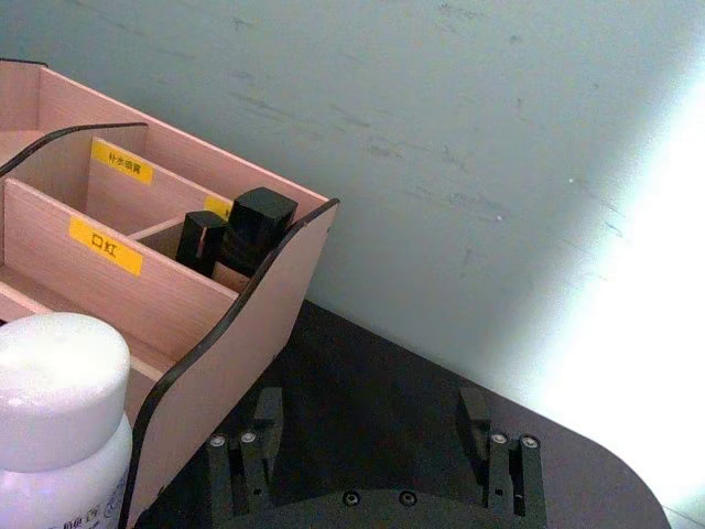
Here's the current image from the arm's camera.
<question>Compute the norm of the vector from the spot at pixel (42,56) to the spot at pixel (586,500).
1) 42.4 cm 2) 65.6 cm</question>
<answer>2</answer>
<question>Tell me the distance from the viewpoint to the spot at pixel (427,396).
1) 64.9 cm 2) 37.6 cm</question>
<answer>2</answer>
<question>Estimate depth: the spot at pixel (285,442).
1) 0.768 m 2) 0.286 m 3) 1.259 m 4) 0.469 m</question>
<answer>2</answer>
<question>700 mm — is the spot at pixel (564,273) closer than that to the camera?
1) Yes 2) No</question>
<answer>1</answer>
